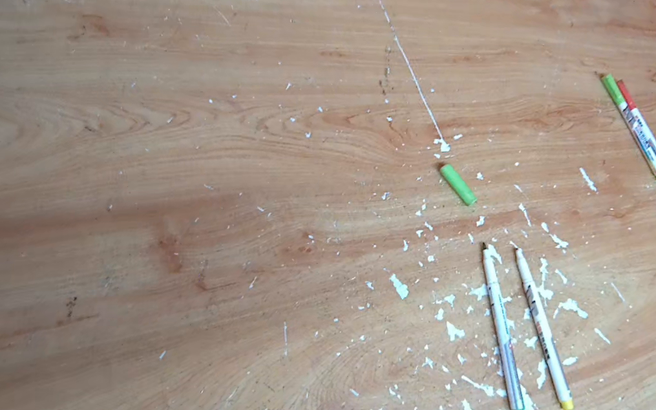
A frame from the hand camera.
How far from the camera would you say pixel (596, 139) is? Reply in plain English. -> Seen from the camera, pixel (596, 139) lies at a depth of 45.7 cm.
